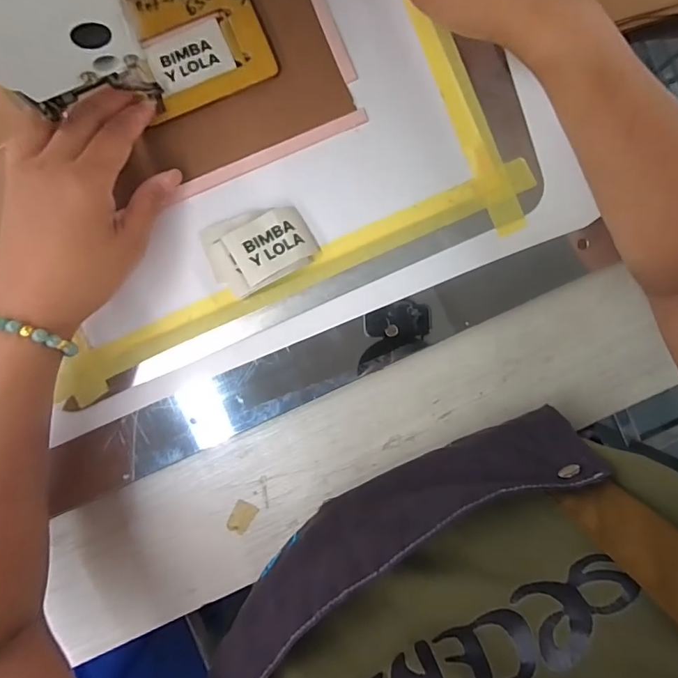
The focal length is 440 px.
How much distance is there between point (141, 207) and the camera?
1.026ft

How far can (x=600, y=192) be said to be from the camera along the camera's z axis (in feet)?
0.927

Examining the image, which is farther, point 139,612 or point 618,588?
point 139,612

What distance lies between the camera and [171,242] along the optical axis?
1.118 ft

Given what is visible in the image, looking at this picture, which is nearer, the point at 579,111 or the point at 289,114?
the point at 579,111

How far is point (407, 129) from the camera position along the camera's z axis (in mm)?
323

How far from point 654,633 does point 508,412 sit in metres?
0.185

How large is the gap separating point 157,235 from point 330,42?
190 millimetres

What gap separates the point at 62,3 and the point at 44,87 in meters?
0.060

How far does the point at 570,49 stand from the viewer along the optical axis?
24.6 cm

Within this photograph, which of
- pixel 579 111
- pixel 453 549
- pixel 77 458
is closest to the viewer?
pixel 453 549

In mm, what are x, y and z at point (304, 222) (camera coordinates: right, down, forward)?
(-22, -86, 327)

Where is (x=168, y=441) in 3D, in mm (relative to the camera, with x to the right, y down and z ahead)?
(-122, 75, 351)

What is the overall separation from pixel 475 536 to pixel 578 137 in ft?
0.853

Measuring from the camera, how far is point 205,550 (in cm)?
36.9

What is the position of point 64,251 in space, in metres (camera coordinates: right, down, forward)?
(-0.158, -0.053, 0.282)

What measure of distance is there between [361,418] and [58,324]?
210mm

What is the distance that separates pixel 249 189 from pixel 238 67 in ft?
0.287

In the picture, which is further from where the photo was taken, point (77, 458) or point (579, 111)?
point (77, 458)

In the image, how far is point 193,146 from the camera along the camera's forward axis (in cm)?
33.4

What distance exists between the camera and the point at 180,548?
373mm

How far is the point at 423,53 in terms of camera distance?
31.7 centimetres

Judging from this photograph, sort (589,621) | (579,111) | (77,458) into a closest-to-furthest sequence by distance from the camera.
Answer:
(589,621) → (579,111) → (77,458)
